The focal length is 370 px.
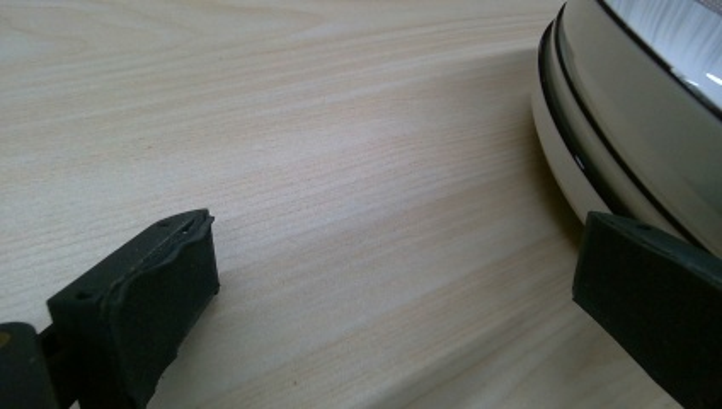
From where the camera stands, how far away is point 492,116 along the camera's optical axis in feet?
0.542

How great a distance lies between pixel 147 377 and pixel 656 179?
0.400 ft

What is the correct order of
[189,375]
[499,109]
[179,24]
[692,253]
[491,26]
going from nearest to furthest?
1. [692,253]
2. [189,375]
3. [179,24]
4. [499,109]
5. [491,26]

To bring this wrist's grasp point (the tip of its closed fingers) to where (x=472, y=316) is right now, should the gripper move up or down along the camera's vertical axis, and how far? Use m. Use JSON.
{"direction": "down", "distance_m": 0.028}

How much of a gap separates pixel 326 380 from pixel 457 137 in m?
0.106

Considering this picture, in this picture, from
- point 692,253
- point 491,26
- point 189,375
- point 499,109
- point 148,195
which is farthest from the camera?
point 491,26

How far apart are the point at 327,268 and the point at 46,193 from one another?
81 millimetres

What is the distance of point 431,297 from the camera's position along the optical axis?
0.113 meters

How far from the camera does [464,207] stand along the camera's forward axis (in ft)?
0.442

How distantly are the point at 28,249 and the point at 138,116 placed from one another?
0.166ft

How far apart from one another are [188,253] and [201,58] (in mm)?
98

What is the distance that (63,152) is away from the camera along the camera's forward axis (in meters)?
0.109

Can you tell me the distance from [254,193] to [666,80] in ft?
0.373

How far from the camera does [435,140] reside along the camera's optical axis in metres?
0.149

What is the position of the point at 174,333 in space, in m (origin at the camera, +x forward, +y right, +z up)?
(0.071, -0.036, -0.025)

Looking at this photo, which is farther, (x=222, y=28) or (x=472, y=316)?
(x=222, y=28)

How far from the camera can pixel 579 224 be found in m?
0.144

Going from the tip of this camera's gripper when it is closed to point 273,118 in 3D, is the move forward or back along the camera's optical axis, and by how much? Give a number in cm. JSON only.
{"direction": "forward", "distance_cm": 2.2}

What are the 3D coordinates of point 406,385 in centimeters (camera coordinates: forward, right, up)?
(9.9, 1.3, -4.9)

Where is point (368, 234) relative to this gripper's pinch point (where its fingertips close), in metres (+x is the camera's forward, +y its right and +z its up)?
(0.007, -0.008, -0.003)

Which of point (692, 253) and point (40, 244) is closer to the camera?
point (692, 253)

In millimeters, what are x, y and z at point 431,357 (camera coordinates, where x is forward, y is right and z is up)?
(104, 20, -43)

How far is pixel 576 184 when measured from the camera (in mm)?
118

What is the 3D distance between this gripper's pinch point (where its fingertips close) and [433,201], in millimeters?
27

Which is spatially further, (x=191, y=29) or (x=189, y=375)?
(x=191, y=29)

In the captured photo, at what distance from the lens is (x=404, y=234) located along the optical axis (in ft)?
0.402

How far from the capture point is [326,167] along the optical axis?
129 mm
